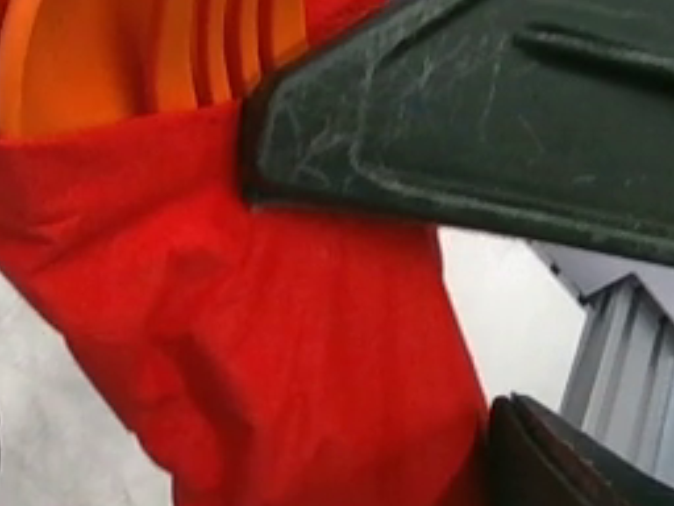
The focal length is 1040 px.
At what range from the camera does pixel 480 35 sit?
123 mm

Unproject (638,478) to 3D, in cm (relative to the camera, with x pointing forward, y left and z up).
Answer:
(10.9, -3.1, -2.4)

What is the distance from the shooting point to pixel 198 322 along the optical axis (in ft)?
0.38

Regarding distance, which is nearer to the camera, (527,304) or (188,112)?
(188,112)

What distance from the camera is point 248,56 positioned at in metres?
0.12

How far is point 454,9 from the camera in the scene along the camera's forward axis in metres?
0.12

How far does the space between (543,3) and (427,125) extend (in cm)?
2.0

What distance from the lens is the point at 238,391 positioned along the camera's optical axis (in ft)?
0.39

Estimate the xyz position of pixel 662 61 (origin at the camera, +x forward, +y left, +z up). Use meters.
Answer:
(0.128, -0.039, 0.023)

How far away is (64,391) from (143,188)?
28.9cm

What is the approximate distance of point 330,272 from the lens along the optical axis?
0.13 meters

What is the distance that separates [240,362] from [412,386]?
27 mm

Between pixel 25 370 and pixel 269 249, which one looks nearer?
pixel 269 249

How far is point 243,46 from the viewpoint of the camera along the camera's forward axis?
0.12 meters

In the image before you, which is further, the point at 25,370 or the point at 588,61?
the point at 25,370

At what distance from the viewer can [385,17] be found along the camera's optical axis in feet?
0.39

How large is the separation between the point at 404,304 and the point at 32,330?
0.28 meters

